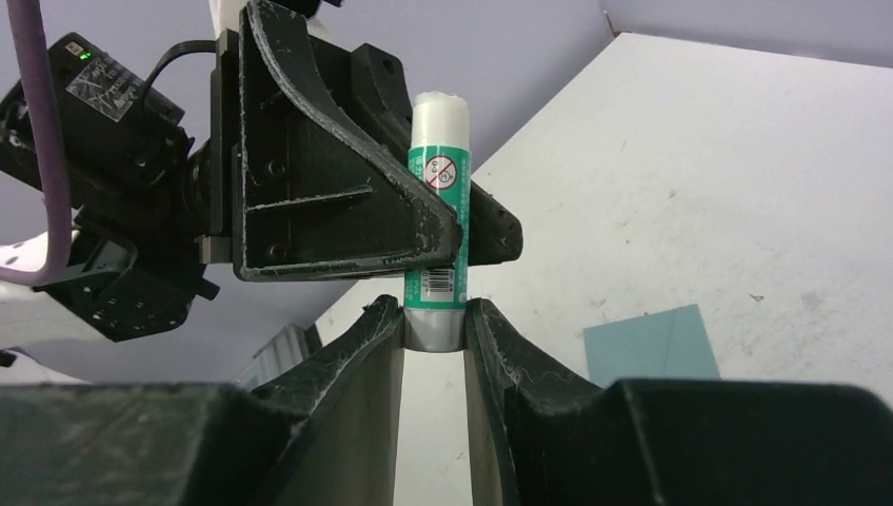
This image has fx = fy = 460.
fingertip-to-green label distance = 0.022 m
